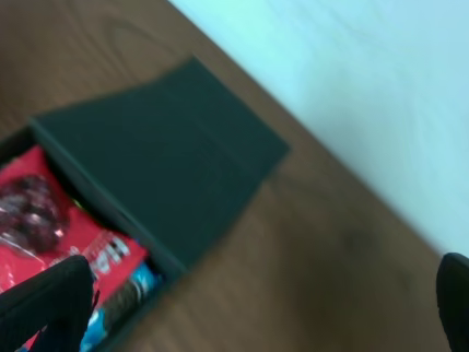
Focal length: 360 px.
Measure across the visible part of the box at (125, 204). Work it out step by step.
Physical span ≈ 20.0 cm
Edges: (34, 118), (191, 267)
Span in pixels = √((191 − 34)² + (267 − 118)²) = 216 px
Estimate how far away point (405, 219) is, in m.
0.531
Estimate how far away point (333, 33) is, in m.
0.434
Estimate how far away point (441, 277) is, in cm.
9.1
